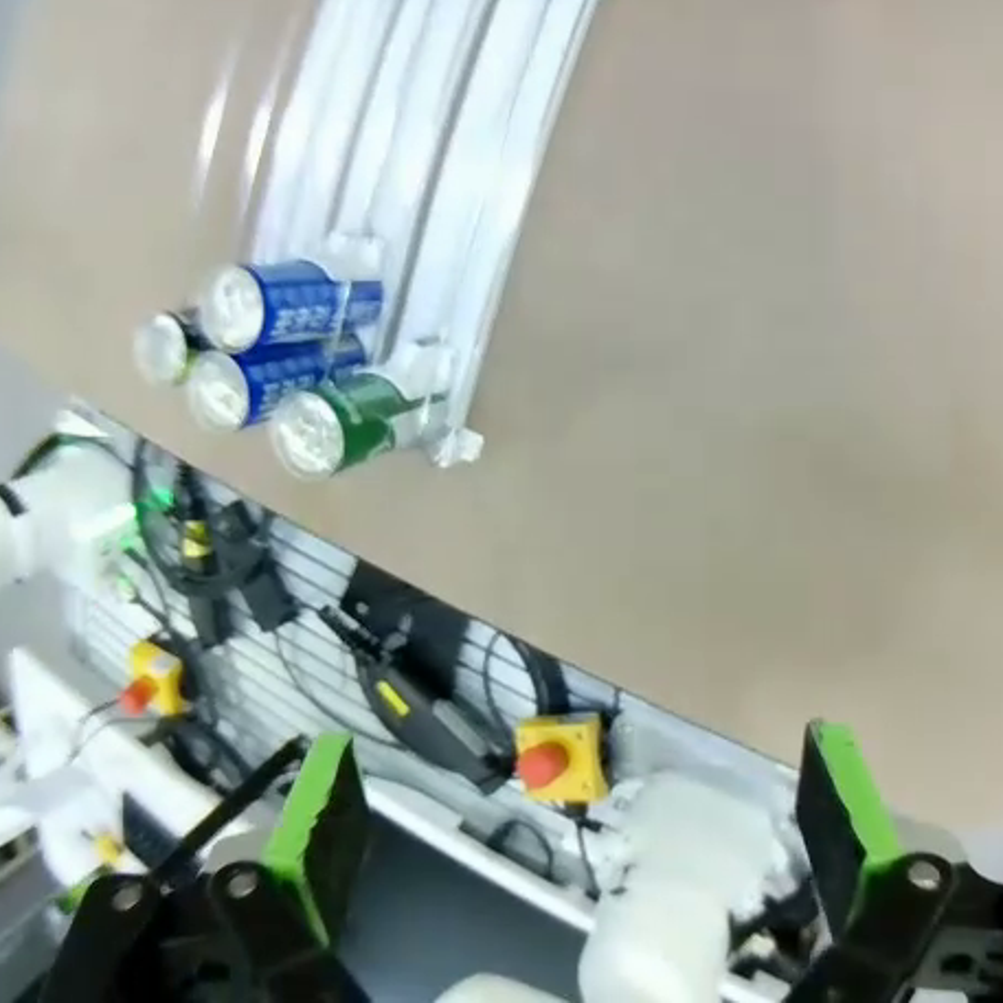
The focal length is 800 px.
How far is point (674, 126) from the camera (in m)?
0.458
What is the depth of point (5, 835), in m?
0.781
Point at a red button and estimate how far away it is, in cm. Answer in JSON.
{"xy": [543, 762], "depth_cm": 67.8}
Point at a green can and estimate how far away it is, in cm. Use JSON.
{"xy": [328, 431], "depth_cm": 42.6}
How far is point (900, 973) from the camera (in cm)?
7.7
